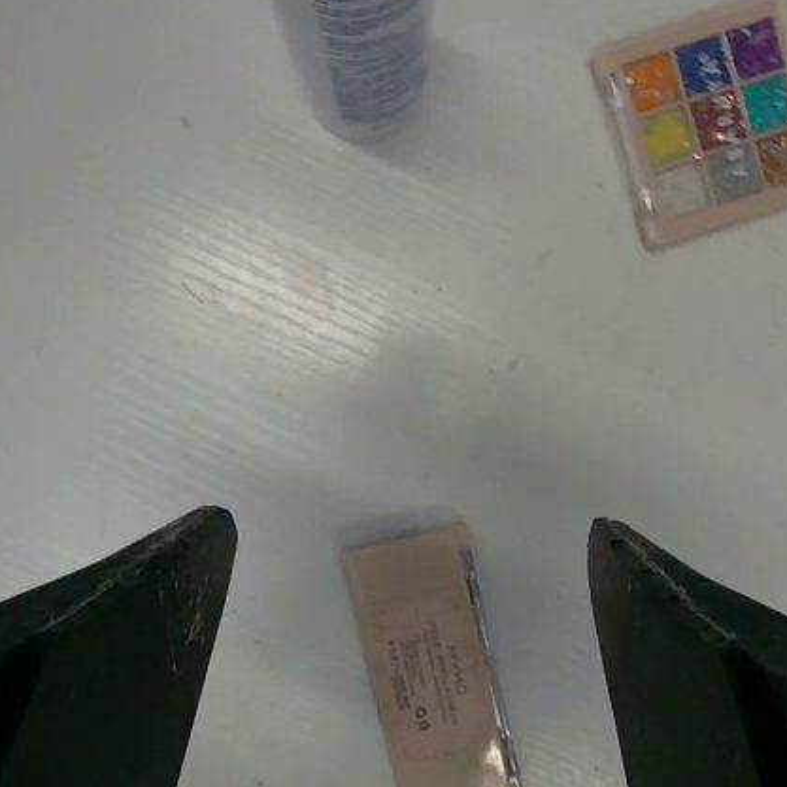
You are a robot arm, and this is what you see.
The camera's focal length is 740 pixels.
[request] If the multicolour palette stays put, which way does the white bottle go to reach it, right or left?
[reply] right
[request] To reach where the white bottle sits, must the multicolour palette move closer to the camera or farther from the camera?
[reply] closer
